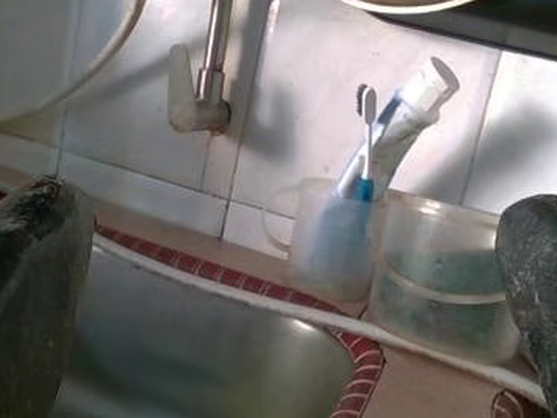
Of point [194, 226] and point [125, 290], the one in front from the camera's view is point [125, 290].
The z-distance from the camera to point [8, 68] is 25 inches.
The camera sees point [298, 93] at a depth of 21 inches.
